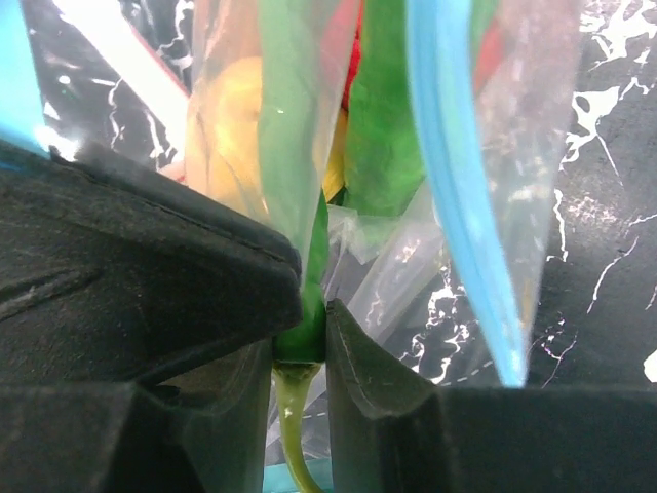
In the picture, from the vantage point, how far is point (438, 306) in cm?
30.3

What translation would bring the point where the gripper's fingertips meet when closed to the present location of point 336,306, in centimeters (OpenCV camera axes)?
(1.2, -0.2, -1.3)

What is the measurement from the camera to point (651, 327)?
0.892 feet

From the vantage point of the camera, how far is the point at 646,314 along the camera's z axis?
0.27 meters

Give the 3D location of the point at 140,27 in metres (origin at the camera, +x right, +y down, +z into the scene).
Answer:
(-0.117, -0.135, 0.269)

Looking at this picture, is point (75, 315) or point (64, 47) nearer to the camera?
point (75, 315)

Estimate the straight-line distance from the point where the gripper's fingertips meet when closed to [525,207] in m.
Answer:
0.17

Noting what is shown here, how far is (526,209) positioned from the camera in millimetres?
261

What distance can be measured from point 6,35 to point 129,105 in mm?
267

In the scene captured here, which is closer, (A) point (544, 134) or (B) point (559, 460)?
(B) point (559, 460)

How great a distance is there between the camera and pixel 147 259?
0.213 ft

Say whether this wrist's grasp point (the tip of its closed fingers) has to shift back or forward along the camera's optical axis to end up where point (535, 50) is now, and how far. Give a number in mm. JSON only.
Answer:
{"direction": "forward", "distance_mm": 76}

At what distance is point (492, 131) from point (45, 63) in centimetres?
29.6

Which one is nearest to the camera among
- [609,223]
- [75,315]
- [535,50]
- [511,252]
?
[75,315]

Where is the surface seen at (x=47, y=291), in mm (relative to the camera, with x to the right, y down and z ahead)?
(-39, 6, 60)

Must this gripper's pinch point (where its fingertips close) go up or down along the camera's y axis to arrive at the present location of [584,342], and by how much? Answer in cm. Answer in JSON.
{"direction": "down", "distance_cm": 4.0}

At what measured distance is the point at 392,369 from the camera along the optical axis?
0.09 m

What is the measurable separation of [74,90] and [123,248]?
0.988ft

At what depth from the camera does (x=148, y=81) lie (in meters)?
0.26

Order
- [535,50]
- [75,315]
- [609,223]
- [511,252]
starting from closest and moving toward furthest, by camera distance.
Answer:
[75,315] < [535,50] < [609,223] < [511,252]

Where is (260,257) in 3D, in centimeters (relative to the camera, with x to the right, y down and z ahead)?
(-1.2, 0.2, 7.6)

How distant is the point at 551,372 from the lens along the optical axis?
0.30 m

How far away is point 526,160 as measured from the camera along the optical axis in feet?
0.82

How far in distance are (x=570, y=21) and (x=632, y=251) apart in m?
0.13

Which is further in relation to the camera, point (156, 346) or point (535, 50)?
point (535, 50)

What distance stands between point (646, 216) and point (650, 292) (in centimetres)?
4.8
